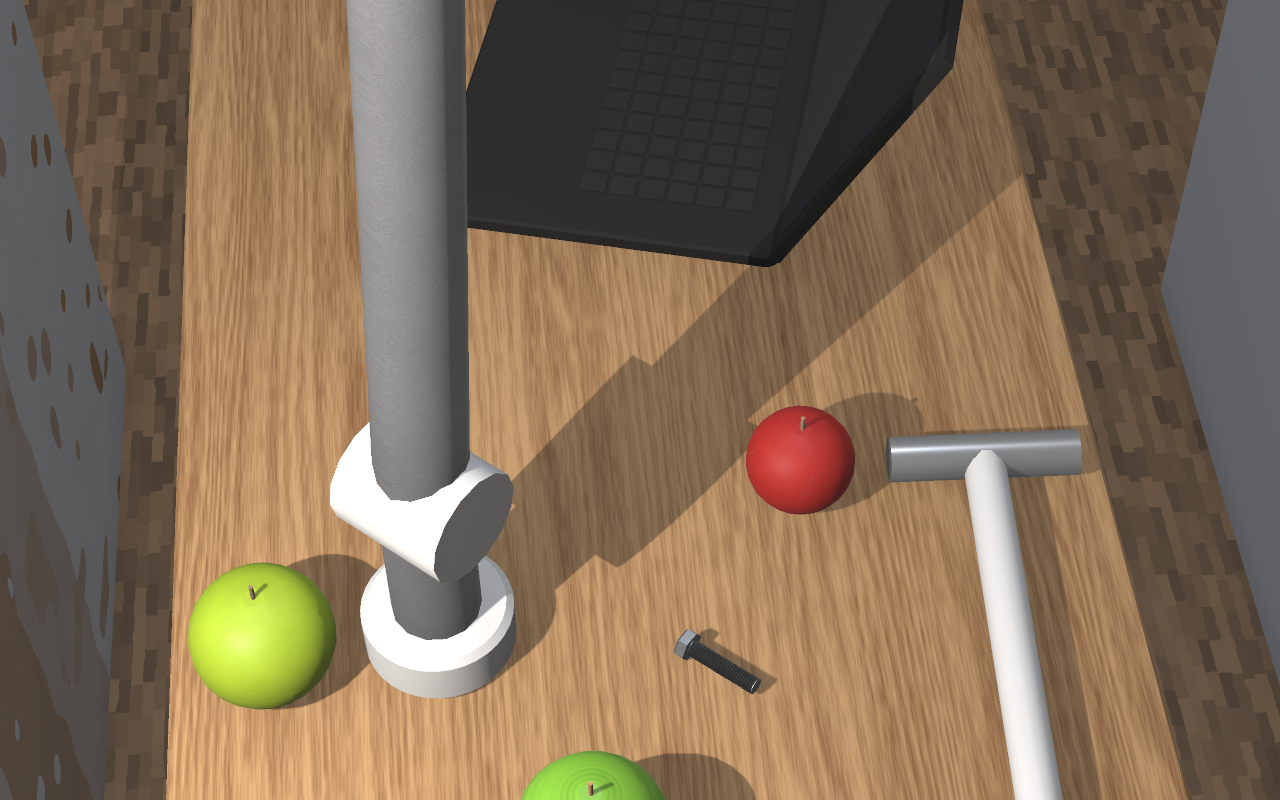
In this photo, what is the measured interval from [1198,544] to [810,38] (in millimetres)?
795

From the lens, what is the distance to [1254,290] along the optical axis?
2.110 meters

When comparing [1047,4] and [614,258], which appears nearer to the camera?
[614,258]

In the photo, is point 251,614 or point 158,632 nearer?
point 251,614

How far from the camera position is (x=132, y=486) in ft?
7.478

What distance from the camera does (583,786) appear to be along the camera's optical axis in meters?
1.217

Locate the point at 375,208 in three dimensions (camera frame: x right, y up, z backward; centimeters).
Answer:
(-11.8, 8.5, -108.4)

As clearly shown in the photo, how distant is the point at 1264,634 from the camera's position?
2161 millimetres

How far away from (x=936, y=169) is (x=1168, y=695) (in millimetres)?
728

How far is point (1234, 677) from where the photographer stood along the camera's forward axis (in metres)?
2.134

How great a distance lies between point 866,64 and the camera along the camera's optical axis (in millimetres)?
1501

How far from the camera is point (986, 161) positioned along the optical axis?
1587 mm

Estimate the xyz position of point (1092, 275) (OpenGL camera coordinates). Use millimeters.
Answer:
(451, 124, -2429)

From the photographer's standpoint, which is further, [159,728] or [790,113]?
[159,728]

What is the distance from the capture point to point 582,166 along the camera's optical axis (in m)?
1.572

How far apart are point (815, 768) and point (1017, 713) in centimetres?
11.2

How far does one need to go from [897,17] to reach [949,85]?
159mm
